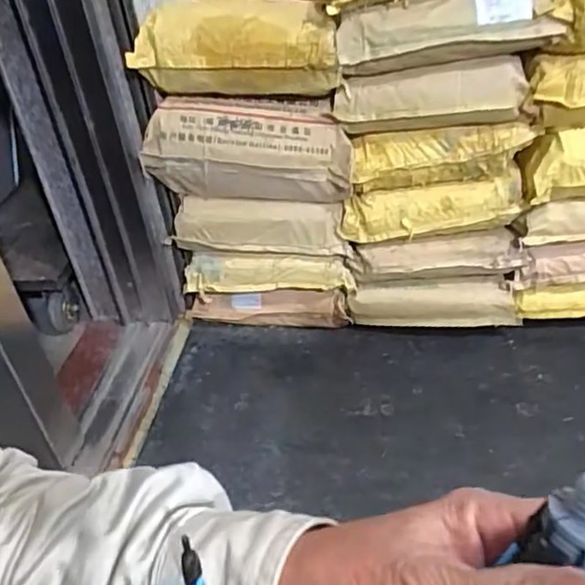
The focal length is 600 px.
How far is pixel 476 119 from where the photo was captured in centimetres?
124.0

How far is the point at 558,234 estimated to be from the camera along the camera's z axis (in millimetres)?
1319

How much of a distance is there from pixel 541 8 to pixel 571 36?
7.9cm

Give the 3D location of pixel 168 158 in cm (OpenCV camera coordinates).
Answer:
(-27.1, -29.3, 133.3)

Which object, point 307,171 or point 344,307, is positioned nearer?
point 307,171

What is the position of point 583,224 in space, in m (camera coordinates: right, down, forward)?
(0.649, -0.151, 1.312)

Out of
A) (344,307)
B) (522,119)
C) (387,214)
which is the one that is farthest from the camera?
(344,307)

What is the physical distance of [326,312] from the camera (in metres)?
1.52

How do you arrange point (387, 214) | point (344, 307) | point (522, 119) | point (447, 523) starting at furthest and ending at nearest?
point (344, 307), point (387, 214), point (522, 119), point (447, 523)

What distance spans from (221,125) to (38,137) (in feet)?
1.38

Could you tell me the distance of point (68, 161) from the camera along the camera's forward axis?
1353 mm

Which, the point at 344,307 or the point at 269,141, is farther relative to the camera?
the point at 344,307

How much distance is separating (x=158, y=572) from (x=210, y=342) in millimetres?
1303

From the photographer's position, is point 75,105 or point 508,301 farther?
point 508,301

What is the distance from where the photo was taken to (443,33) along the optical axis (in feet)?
3.82

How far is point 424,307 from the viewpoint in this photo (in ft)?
4.79

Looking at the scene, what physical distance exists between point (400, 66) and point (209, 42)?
379mm

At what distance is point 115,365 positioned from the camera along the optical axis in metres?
1.52

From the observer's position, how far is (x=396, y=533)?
7.81 inches

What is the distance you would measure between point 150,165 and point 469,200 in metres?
0.72

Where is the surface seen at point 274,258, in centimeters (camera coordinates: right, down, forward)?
(-4.1, -8.0, 142.7)

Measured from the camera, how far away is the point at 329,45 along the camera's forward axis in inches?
47.28

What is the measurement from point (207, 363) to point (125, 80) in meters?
0.66
